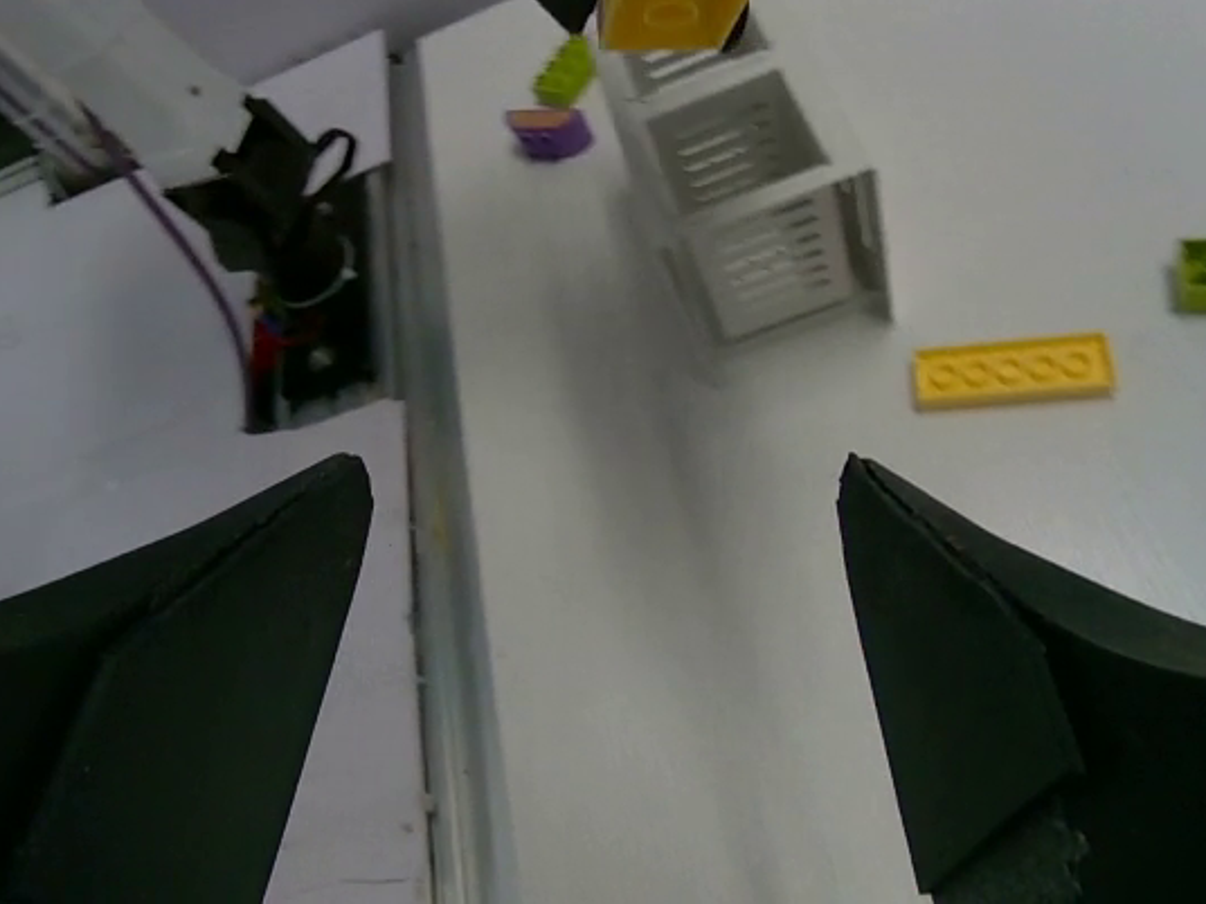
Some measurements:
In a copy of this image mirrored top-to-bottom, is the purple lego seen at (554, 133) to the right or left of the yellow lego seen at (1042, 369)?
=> left
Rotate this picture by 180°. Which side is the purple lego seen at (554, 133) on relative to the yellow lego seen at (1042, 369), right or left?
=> right
